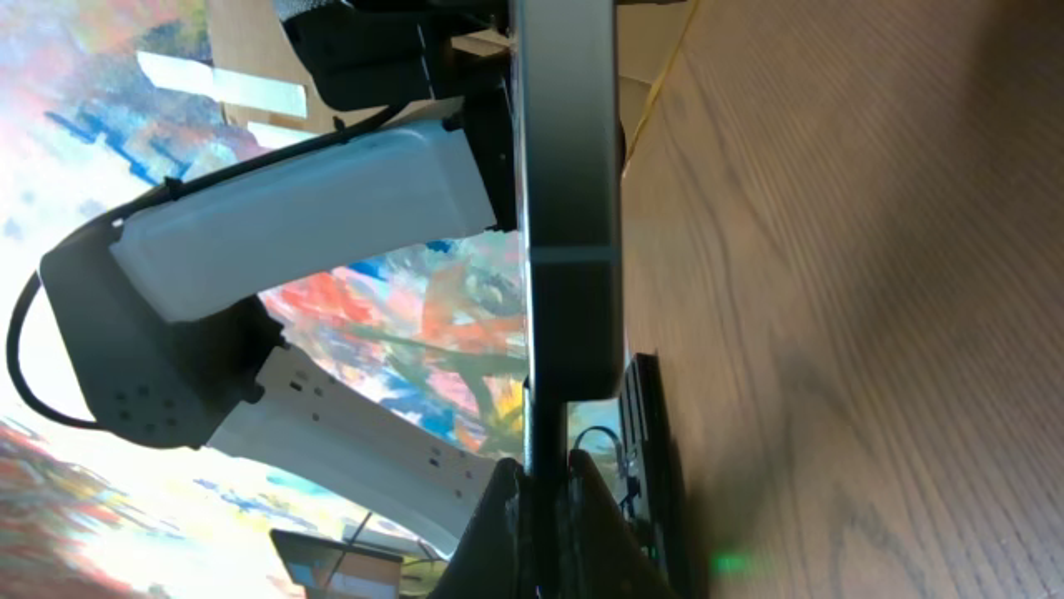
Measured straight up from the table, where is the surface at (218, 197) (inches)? 13.3 in
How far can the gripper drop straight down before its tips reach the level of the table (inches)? 7.9 in
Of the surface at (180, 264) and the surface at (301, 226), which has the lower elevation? The surface at (301, 226)
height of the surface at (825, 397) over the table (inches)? 0.0 in
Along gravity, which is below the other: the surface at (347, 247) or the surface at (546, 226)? The surface at (546, 226)
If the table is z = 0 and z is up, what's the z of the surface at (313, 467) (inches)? 11.2 in
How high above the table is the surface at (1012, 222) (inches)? 0.0 in
